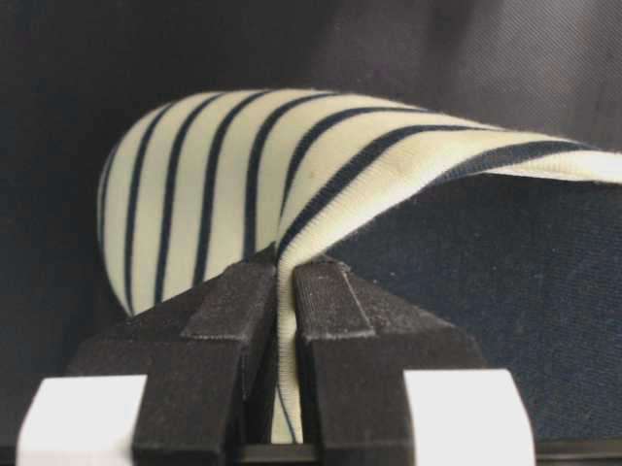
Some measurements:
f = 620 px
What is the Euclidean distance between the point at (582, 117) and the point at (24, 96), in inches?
8.0 in
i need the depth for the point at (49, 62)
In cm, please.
22.1 cm
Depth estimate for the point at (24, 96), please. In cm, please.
22.3 cm
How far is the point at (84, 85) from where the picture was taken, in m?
0.222 m
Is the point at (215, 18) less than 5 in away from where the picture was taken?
No
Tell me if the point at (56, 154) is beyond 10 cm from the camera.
Yes
